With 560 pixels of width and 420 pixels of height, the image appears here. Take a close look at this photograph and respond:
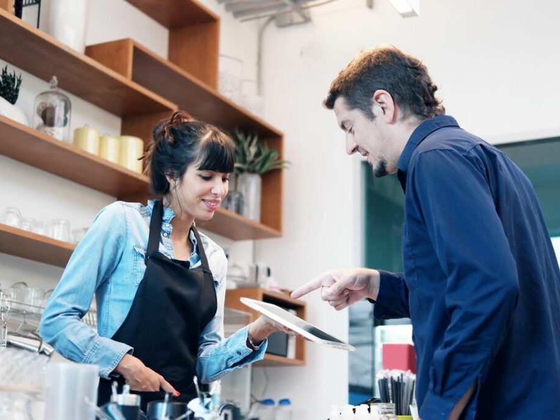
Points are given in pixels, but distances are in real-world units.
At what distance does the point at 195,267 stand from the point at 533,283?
104cm

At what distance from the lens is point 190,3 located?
13.6ft

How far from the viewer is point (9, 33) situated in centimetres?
296

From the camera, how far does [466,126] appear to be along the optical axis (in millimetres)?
4424

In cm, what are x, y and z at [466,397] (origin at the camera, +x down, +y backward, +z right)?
(31, -122, 31)

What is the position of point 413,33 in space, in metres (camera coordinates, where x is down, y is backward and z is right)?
(-1.13, -4.68, 0.86)

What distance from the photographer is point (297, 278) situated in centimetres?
475

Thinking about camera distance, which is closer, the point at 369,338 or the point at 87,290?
the point at 87,290

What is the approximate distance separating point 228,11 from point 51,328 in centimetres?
360

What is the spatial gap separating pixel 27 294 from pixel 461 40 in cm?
305

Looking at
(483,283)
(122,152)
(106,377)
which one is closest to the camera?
(483,283)

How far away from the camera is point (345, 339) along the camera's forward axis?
4547mm

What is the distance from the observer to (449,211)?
126 centimetres

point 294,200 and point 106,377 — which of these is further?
point 294,200

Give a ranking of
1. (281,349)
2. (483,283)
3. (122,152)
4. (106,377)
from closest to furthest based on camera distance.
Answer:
1. (483,283)
2. (106,377)
3. (122,152)
4. (281,349)

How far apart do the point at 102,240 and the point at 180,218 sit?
0.31 m

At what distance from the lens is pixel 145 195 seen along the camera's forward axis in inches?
140

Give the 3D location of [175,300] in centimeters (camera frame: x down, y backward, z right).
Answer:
(25, -198, -28)

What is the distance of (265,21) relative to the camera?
528 cm

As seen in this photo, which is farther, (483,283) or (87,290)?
(87,290)

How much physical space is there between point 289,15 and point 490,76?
60.4 inches

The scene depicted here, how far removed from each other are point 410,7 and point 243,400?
234 cm

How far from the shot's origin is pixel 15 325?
3014 mm
